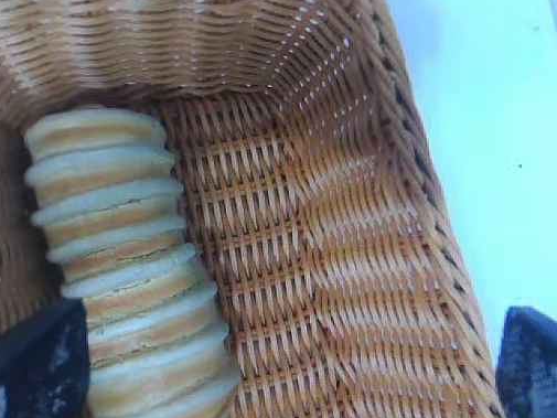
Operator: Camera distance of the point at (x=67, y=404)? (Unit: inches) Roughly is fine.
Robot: 4 inches.
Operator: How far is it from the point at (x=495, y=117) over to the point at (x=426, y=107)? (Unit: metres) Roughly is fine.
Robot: Best guess: 0.04 metres.
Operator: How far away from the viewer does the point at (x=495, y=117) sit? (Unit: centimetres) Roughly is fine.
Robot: Its depth is about 31 centimetres.
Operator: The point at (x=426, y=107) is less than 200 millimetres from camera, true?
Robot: No
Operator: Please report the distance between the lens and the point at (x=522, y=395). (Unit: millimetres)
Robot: Maybe 111 millimetres.
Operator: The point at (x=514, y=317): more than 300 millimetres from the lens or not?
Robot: No
